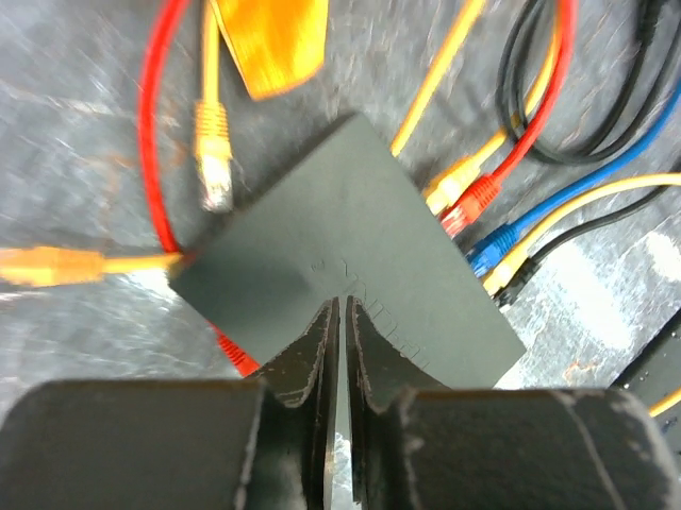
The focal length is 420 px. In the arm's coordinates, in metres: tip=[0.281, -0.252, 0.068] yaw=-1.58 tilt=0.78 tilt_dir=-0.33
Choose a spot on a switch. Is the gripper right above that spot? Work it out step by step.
Switch: pixel (351, 251)
Where the gripper would land: (319, 287)
Offset right in the picture ≈ 0.015 m
Offset up in the picture ≈ 0.015 m
Picture right, in the arm's axes = (cos(yaw), sin(yaw)) = (cos(-1.58), sin(-1.58)) = (-0.009, -1.000)
Picture up, in the arm's axes = (-sin(yaw), cos(yaw)) = (1.000, -0.009)
Move = offset right × picture right + offset up × picture up = 0.015 × (-0.009, -1.000) + 0.015 × (1.000, -0.009) = (0.015, -0.015) m
Goal = tip + move = (0.281, -0.252) + (0.015, -0.015) = (0.296, -0.267) m
Distance to move = √(0.015² + (-0.015)²) = 0.021 m
Lined up (within 0.02 m)? 0.021 ≥ 0.02, so no
